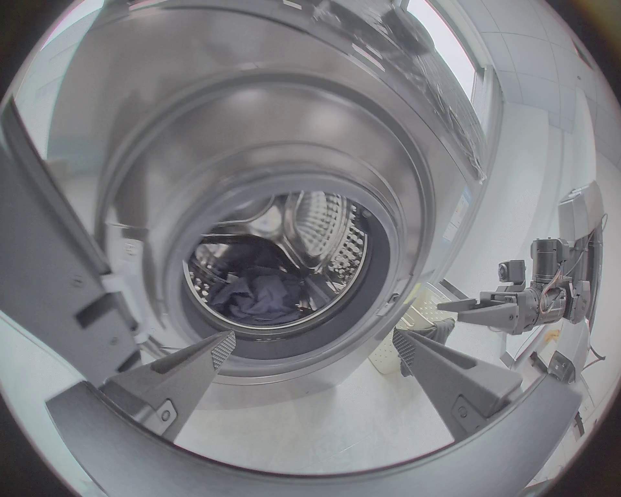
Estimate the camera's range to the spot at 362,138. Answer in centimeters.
approximately 12.9 cm
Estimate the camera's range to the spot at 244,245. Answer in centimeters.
approximately 44.5 cm
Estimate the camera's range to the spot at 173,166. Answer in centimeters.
approximately 9.0 cm
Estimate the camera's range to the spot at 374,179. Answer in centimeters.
approximately 15.6 cm
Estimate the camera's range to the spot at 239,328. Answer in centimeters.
approximately 27.8 cm
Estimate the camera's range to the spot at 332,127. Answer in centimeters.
approximately 11.7 cm
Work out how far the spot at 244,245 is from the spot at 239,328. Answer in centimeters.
approximately 23.4 cm
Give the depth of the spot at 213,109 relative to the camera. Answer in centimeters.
approximately 8.1 cm
